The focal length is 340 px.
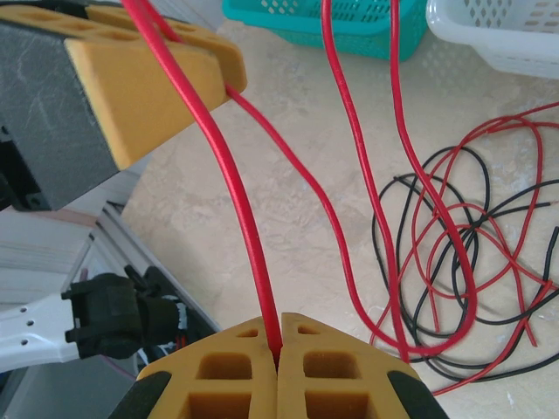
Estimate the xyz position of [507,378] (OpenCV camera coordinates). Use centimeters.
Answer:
(18.4, 13.7, 27.3)

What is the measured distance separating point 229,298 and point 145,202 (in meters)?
0.27

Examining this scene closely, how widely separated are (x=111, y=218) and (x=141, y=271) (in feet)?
0.51

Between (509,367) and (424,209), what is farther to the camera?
(424,209)

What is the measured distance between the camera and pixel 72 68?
0.09 m

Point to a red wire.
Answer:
(234, 188)

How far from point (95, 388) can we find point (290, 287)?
1.322 ft

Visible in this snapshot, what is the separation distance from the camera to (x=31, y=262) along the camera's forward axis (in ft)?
2.08

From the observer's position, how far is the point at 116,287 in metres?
0.39

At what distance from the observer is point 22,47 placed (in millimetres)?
86

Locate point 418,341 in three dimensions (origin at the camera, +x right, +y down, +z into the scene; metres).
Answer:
(0.129, 0.123, 0.312)

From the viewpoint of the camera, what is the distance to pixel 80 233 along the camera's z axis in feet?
2.21

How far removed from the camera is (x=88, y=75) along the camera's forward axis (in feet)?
0.28

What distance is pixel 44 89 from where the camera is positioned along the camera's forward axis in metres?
0.09

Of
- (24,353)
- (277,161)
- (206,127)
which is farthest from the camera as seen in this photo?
(277,161)

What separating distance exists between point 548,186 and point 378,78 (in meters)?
0.21

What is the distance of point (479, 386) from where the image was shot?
282mm

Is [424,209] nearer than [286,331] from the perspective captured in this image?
No
